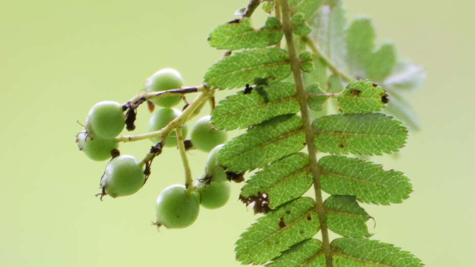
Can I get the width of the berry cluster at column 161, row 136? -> About 1.0in
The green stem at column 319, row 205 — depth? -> About 6.4in
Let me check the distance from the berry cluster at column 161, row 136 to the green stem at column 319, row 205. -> About 1.1in
